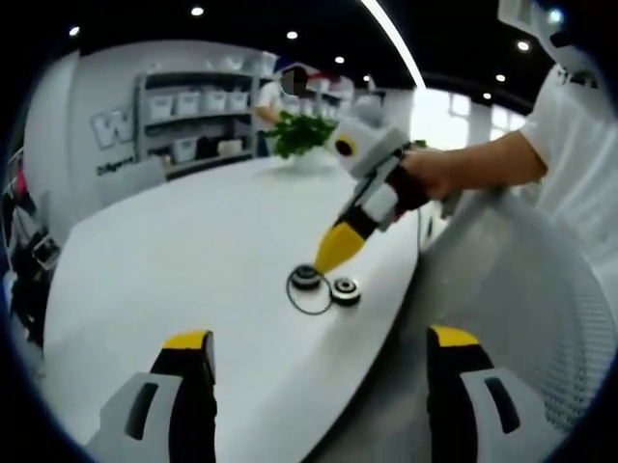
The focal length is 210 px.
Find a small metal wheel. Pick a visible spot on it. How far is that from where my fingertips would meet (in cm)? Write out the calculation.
Where the fingertips would meet: pixel (321, 333), depth ≈ 11.6 cm
Small metal wheel: pixel (346, 293), depth ≈ 25.1 cm
Forward = object depth − fingertip depth = 25.1 − 11.6 = 13.5 cm
Right of the fingertips ≈ 3.4 cm
Down from the fingertips ≈ 1.2 cm
Straight-line distance = √(forward² + right² + down²) = √(13.5² + 3.4² + 1.2²) = 14.0 cm
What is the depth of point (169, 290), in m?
0.25
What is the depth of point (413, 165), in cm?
19.5
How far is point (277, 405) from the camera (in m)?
0.14
